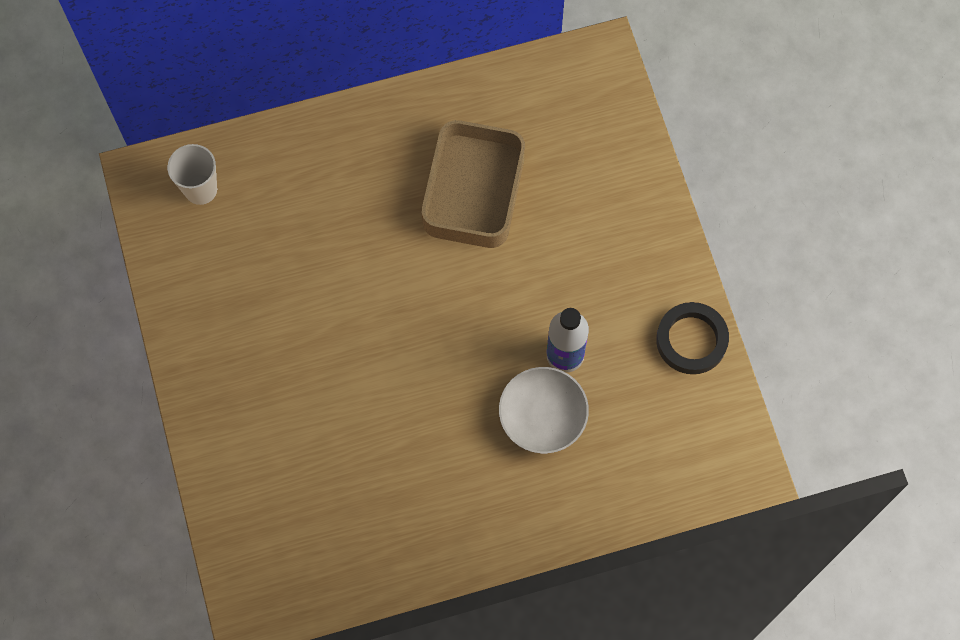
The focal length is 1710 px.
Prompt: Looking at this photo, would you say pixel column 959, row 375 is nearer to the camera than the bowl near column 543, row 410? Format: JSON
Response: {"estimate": false}

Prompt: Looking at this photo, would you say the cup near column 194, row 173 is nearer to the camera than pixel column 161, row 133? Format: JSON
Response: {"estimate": true}

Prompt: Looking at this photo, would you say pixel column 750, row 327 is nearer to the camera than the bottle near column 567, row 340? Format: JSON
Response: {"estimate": false}

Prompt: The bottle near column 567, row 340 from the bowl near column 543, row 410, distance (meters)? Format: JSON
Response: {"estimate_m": 0.15}

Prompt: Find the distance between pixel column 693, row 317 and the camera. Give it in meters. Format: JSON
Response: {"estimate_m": 2.66}

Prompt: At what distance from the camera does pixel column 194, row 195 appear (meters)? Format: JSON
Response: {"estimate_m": 2.68}

